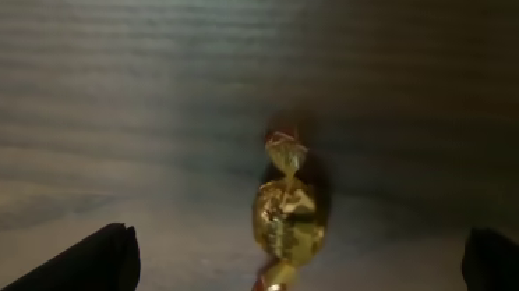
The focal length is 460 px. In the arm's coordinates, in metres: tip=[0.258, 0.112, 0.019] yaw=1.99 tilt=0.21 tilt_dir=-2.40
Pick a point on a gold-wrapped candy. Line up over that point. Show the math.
Gold-wrapped candy: at (288, 223)
Going straight down, the gripper lands at: (317, 159)
Offset right in the picture ≈ -0.006 m
Offset up in the picture ≈ -0.014 m
Picture right, in the arm's axes = (cos(yaw), sin(yaw)) = (cos(1.99), sin(1.99)) = (-0.407, 0.913)
Picture up, in the arm's axes = (-sin(yaw), cos(yaw)) = (-0.913, -0.407)
Move = offset right × picture right + offset up × picture up = -0.006 × (-0.407, 0.913) + (-0.014) × (-0.913, -0.407) = (0.015, 0.000) m
New position = tip + move = (0.258, 0.112) + (0.015, 0.000) = (0.273, 0.112) m
Distance to move = √(0.015² + 0.000²) = 0.015 m
Lined up already (within 0.02 m)? 0.015 < 0.02, so yes
